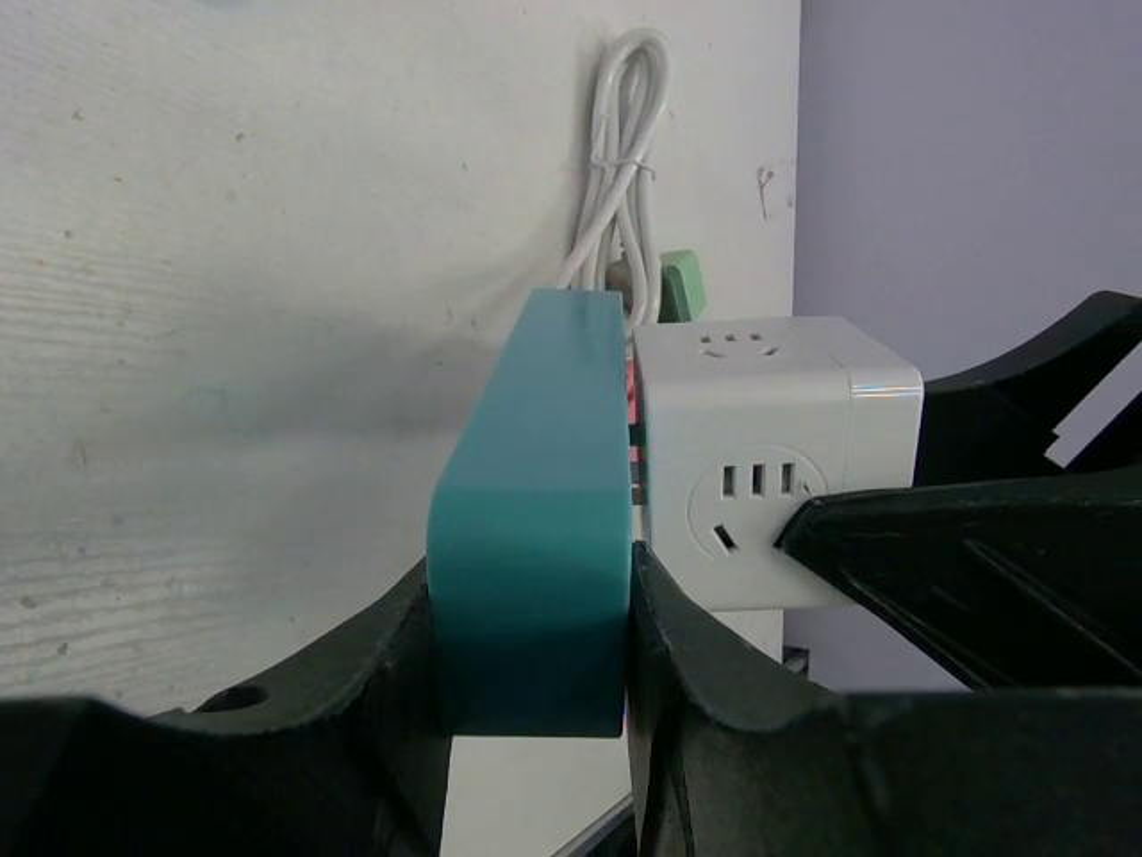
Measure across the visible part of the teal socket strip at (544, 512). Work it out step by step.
True span ~ 3.0 cm
Edges: (431, 510), (631, 514)
Apparent span = sqrt((631 - 431)**2 + (514 - 510)**2) = 200 px
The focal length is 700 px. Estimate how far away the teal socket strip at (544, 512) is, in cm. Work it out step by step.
Distance = focal length * true span / apparent span = 700 * 3.0 / 200 = 10.5 cm
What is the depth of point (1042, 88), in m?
0.601
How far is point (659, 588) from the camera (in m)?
0.110
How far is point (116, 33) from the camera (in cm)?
18.4
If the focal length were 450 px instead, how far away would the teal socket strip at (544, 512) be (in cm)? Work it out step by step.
Distance = focal length * true span / apparent span = 450 * 3.0 / 200 = 6.8 cm
